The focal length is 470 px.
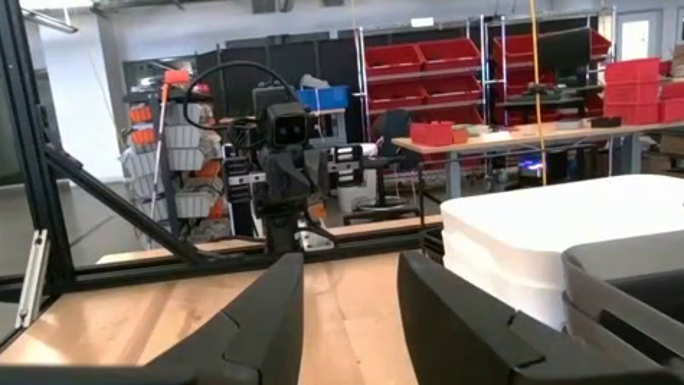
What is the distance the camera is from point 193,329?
0.546m

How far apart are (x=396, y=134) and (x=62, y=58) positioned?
321.5 cm

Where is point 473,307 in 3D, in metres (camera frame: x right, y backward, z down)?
(0.021, -0.078, 0.019)

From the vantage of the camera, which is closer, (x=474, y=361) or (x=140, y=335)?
(x=474, y=361)

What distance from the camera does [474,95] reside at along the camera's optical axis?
13.579 ft

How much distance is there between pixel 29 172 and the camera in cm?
64.1

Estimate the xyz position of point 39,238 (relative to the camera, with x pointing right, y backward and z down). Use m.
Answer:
(-0.450, -0.656, 0.069)

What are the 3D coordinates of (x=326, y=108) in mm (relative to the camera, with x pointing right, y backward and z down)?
(-140, -3899, -698)

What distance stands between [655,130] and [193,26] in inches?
149.59

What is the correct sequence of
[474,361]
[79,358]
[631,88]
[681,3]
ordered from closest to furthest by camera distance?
[474,361] < [79,358] < [631,88] < [681,3]

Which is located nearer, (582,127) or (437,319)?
(437,319)

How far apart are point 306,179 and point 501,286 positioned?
31.4 cm

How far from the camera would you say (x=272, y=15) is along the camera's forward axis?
4.488m

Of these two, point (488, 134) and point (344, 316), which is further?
point (488, 134)

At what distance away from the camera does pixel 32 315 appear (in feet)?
1.952

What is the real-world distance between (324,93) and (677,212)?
366.3cm

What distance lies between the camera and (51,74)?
4.150 metres

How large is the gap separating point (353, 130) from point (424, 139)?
1656 mm

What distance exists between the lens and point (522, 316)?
73 mm

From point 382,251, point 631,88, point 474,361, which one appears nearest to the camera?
point 474,361

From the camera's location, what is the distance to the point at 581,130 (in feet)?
8.641

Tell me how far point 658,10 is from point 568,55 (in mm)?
1956

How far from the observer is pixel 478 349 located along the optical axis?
0.069 m
